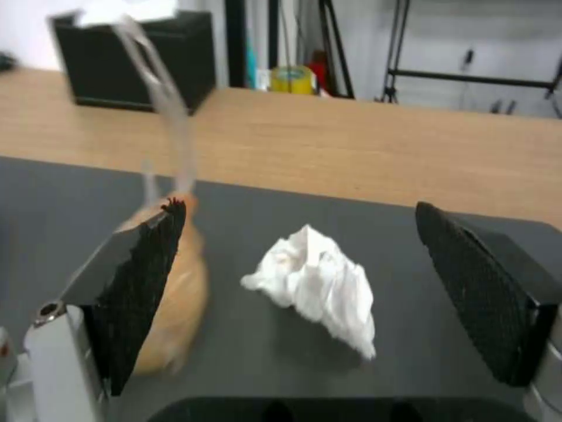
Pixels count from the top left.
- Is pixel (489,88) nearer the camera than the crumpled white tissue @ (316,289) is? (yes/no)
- no
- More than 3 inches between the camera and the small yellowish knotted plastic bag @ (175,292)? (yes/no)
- yes
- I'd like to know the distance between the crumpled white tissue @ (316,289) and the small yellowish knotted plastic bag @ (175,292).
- 85 millimetres
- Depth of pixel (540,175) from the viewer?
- 357 millimetres
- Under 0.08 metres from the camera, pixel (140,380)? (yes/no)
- no
